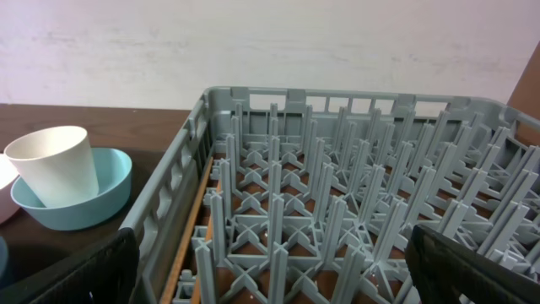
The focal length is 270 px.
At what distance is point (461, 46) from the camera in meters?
0.543

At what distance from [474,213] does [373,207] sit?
0.420 ft

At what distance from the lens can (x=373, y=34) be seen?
1.753 feet

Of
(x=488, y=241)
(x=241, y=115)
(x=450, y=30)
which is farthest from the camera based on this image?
(x=450, y=30)

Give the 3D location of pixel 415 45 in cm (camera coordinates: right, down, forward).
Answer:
(29.6, -21.1, 54.3)

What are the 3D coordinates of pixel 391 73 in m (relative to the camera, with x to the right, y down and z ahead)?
(0.262, -0.162, 0.573)

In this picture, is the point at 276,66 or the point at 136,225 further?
the point at 276,66

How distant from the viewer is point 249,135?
0.436 m

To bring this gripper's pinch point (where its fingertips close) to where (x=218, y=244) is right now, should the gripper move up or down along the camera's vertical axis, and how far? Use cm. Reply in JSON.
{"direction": "down", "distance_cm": 4.9}

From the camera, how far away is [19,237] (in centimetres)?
29.1

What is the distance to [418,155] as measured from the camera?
39.3cm

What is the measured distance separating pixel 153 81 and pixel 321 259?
0.512m

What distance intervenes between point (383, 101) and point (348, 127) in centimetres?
13.4

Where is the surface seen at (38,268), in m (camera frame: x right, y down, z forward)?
(-0.219, 0.113, 0.259)

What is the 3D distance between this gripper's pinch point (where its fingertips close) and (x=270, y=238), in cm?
17.1

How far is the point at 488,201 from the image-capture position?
0.342 meters

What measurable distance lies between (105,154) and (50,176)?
0.263 ft

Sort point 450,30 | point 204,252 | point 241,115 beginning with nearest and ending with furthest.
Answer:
1. point 204,252
2. point 241,115
3. point 450,30

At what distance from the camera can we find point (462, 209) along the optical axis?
8.39 inches

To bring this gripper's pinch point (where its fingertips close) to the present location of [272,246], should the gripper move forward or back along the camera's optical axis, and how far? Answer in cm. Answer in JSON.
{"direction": "forward", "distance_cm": 15.5}

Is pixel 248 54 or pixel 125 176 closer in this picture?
pixel 125 176

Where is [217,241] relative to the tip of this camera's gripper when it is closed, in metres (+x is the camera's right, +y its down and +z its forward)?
(-0.044, 0.045, 0.148)

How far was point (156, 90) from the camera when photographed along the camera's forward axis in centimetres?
59.7

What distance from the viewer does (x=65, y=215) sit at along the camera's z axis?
275mm

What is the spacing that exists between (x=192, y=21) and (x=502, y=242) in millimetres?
566

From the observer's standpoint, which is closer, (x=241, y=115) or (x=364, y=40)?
(x=241, y=115)

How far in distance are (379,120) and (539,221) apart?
8.43 inches
